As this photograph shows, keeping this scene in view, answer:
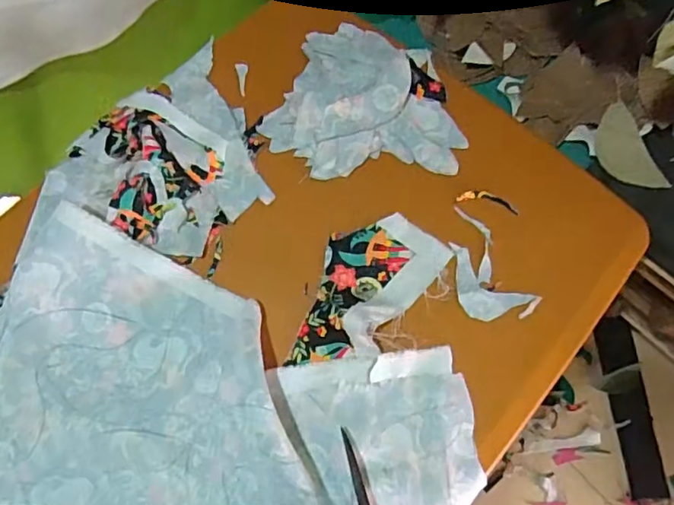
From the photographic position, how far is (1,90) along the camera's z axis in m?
0.724

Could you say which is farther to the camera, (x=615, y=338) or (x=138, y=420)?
(x=615, y=338)

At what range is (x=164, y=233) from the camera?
541 millimetres

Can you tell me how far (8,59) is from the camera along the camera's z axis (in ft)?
2.278

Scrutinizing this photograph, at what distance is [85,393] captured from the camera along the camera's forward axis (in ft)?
1.602

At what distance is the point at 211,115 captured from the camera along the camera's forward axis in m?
0.586

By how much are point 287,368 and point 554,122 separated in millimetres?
439

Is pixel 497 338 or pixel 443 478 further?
pixel 497 338

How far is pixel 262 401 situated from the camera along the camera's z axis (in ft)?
1.442

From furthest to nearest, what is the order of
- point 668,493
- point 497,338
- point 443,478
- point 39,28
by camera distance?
point 668,493
point 39,28
point 497,338
point 443,478

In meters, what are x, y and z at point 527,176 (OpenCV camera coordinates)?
(0.181, -0.072, 0.545)

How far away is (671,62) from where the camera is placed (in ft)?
1.516

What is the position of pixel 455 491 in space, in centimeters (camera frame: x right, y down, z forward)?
(9.1, 18.3, 44.0)

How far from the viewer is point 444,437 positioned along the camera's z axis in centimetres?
45.5

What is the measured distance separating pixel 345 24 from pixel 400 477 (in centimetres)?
46.0

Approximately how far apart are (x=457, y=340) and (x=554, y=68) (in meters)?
0.404

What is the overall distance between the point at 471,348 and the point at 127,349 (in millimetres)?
298

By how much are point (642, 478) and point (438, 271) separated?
87.9 centimetres

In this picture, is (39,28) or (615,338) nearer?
(39,28)

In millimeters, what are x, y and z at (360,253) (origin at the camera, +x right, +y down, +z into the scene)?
(22, 1, 524)

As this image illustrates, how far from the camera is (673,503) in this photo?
1092mm

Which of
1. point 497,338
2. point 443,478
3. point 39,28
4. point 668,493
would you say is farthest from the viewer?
point 668,493

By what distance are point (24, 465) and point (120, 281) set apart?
0.168m
